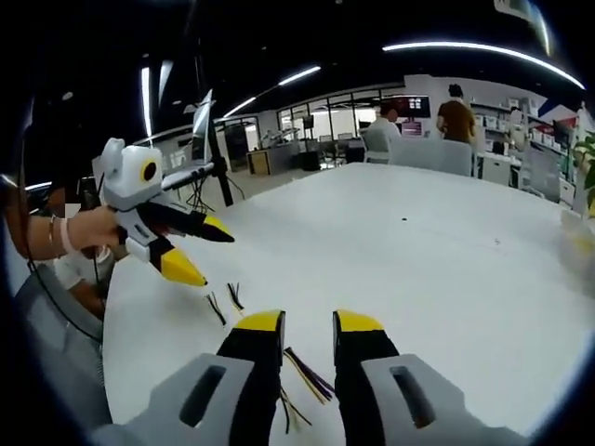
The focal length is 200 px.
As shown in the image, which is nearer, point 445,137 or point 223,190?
point 223,190

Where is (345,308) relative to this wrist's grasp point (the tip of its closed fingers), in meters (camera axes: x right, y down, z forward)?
(0.037, 0.039, 0.080)

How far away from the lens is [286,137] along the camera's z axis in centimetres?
513.0

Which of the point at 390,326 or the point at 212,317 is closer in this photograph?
the point at 390,326

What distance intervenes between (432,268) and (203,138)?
0.67 meters

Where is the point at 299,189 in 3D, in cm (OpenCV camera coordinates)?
(-1.2, -12.9, 68.2)

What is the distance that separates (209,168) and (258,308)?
481 mm

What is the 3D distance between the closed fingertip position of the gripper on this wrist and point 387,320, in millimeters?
105

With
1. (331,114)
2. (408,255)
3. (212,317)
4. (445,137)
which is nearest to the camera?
(212,317)

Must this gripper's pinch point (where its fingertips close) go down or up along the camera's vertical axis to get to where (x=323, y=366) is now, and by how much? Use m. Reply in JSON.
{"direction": "down", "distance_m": 0.073}

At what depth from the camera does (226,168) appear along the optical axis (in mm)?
723

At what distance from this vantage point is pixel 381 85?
379.5 cm

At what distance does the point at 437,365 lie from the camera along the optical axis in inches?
4.45

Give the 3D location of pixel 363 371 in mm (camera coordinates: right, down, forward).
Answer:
(21, 51, 52)

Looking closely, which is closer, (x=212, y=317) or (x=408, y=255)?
(x=212, y=317)

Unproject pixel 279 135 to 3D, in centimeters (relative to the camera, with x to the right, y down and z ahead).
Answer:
(-66.5, -251.9, 501.9)

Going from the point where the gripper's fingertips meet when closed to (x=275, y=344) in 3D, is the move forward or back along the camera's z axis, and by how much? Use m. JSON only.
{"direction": "back", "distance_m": 0.052}

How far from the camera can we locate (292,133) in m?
5.04

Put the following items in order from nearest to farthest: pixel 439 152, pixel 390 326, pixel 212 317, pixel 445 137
pixel 390 326, pixel 212 317, pixel 439 152, pixel 445 137

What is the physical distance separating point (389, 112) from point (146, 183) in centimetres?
249.8

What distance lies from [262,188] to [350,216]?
3.58 m

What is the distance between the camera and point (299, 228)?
1.341ft

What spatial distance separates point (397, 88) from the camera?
3.67 m

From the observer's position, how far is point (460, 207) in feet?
1.26

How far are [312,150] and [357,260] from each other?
474.9 cm

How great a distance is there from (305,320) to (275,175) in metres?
4.86

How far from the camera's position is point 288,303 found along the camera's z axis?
226 mm
